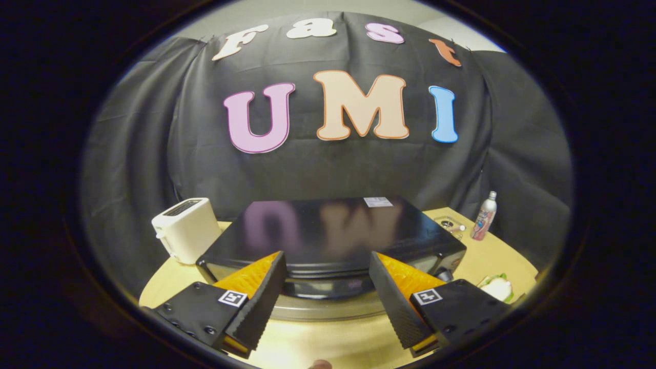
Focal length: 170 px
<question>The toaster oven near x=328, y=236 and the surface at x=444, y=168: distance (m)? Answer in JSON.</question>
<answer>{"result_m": 0.686}</answer>
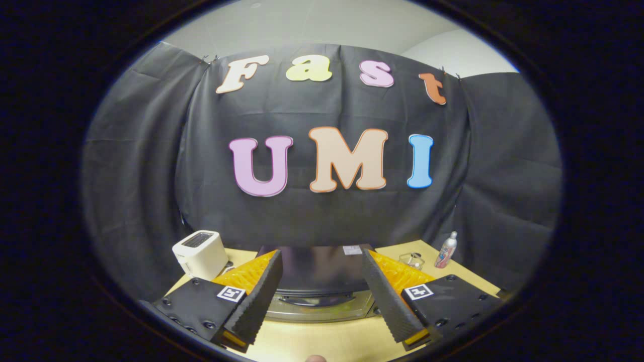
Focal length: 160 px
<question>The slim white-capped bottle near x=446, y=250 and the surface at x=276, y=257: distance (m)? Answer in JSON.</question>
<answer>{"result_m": 0.669}</answer>
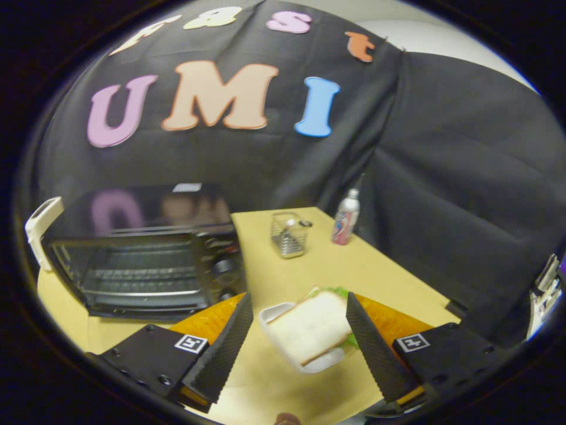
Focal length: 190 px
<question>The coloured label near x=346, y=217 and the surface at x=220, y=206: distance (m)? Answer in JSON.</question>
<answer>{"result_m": 0.377}</answer>
